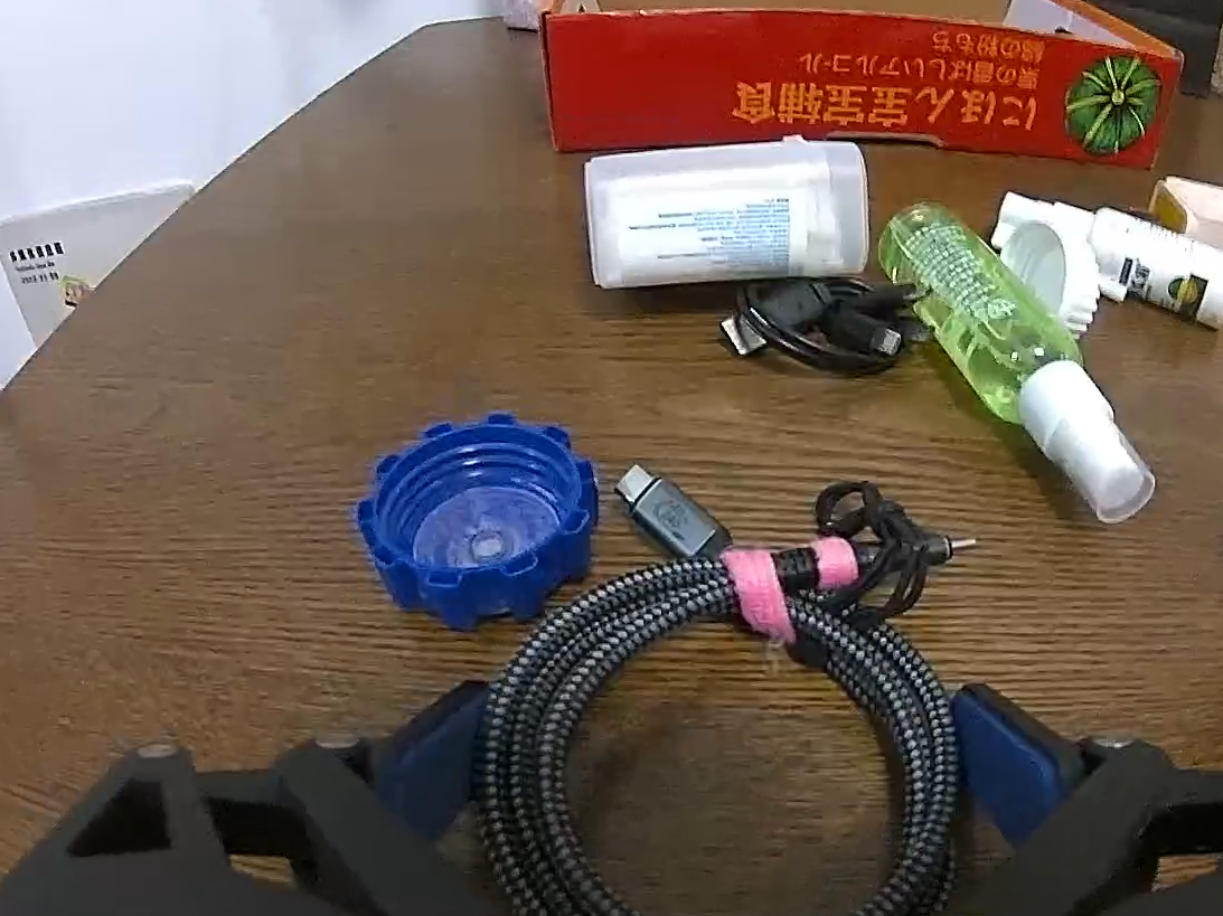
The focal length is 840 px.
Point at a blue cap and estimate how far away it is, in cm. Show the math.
Position in the image: (474, 521)
Endpoints: (366, 544), (596, 499)
Apparent size = √((596 - 366)² + (544 - 499)²) = 234 px
True size ≈ 5.0 cm
Distance = focal length · true size / apparent size = 840 · 5.0 / 234 = 17.9 cm
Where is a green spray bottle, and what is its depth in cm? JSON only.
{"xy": [1003, 340], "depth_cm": 21.8}
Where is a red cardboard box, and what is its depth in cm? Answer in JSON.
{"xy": [661, 53], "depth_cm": 34.1}
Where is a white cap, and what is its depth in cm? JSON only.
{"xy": [1065, 411], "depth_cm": 20.0}
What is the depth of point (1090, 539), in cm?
20.0
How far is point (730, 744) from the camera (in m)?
0.159
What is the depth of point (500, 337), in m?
0.260
